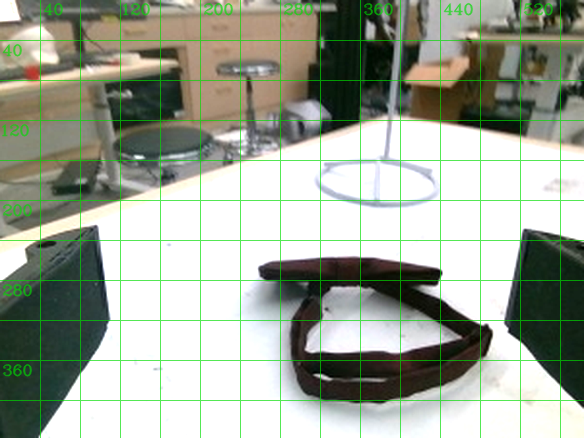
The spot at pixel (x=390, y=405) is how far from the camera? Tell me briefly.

Around 21.6 cm.

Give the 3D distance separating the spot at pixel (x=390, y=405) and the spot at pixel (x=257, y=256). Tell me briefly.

It comes to 16.2 cm.

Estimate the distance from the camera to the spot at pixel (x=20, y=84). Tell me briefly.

About 119.4 cm from the camera.

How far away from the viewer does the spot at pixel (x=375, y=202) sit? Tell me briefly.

About 43.0 cm.

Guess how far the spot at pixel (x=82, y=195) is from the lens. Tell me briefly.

202.0 cm or so.

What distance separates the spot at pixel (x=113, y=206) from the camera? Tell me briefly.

Depth: 47.4 cm.

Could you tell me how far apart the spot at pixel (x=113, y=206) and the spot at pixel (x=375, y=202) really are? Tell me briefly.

Approximately 29.4 cm.

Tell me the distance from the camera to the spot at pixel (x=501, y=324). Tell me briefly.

The camera is 27.4 cm from the spot at pixel (x=501, y=324).

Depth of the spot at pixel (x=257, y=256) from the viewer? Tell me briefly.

Maybe 34.2 cm.

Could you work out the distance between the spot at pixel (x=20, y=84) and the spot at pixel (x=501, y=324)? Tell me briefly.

Approximately 140.0 cm.

